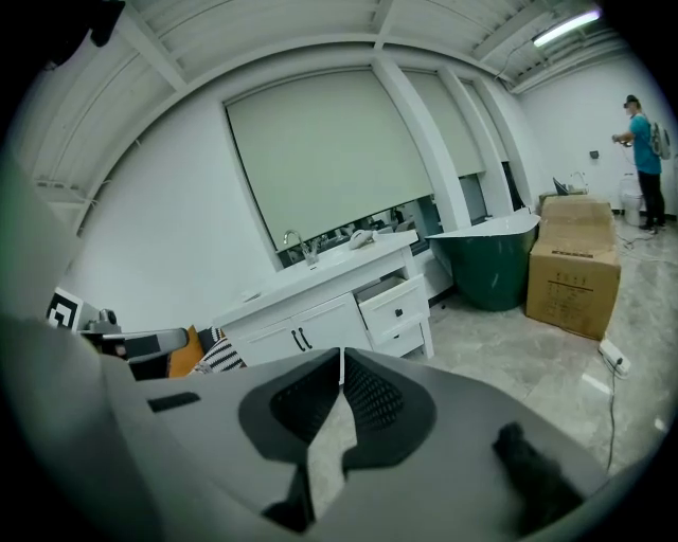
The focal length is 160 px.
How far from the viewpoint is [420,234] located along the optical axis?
74.70 inches

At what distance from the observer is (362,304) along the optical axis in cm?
59.9

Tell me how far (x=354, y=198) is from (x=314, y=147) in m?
0.577

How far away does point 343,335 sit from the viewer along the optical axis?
75.9cm

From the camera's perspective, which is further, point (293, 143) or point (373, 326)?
point (293, 143)

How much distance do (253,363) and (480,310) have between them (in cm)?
160.8

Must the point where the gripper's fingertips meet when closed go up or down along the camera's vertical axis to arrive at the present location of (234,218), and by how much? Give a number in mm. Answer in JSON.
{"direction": "up", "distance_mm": 430}

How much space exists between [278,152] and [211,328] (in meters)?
1.590

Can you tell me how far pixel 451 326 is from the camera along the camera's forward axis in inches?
41.11

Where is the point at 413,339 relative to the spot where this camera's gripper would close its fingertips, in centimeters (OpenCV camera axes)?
(42.4, 34.2, 73.0)

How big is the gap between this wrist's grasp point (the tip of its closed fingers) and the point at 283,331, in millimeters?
702

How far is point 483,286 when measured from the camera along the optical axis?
874 mm

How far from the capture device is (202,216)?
0.961 m

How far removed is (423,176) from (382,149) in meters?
0.473

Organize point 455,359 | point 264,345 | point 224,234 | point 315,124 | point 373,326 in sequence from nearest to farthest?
point 373,326, point 264,345, point 455,359, point 224,234, point 315,124

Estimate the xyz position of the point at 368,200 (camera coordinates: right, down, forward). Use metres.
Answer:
(0.237, -0.613, 1.326)

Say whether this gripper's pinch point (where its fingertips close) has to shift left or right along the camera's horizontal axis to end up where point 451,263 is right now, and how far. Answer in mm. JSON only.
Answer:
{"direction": "right", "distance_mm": 789}

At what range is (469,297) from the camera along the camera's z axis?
1043 millimetres

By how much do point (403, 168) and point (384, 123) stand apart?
513 mm

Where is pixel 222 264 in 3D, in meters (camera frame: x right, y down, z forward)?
(-0.883, -0.049, 1.043)

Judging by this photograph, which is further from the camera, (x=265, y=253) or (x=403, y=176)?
(x=403, y=176)

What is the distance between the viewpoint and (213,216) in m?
0.976

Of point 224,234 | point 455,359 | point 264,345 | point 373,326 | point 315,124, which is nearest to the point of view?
point 373,326

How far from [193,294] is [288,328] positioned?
3.371 feet

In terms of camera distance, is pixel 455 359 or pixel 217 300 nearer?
pixel 455 359

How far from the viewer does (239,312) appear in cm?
63.2

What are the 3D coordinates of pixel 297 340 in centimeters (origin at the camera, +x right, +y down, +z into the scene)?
(-21.0, 33.4, 71.8)
